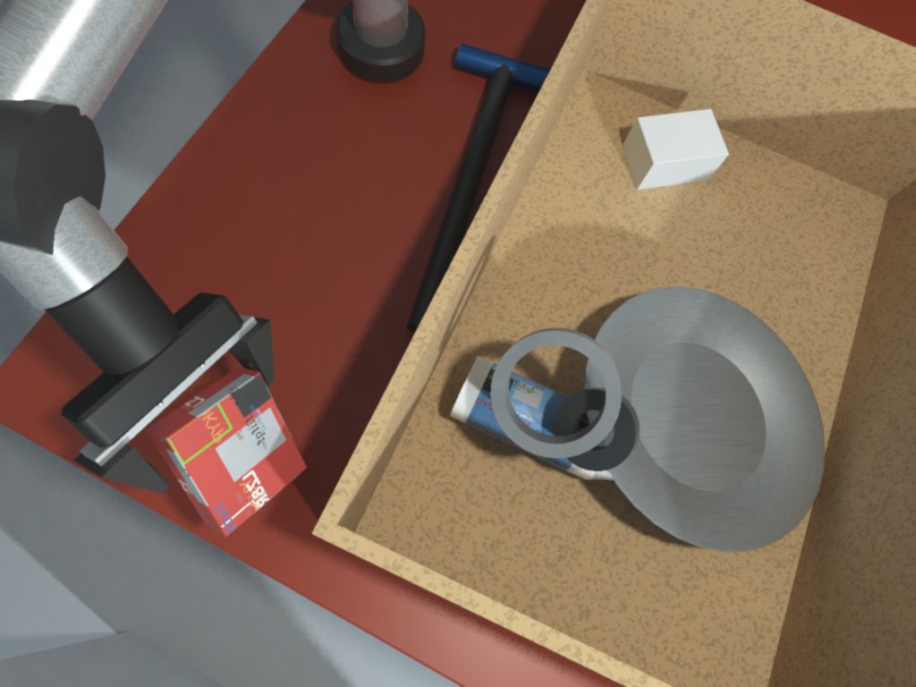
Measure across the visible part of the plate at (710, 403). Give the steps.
Actual size ≈ 24.1 cm
Opposite edges: (699, 289), (726, 551)
Size in pixels = √((726 − 699)² + (551 − 289)²) = 263 px
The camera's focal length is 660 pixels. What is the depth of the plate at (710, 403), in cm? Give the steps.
Depth = focal length × actual size ÷ size in pixels = 660 × 24.1 ÷ 263 = 60.5 cm
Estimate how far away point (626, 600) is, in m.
0.576
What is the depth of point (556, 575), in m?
0.577
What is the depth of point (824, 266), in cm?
70.9
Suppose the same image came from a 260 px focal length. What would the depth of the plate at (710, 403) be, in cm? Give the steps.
Depth = focal length × actual size ÷ size in pixels = 260 × 24.1 ÷ 263 = 23.8 cm
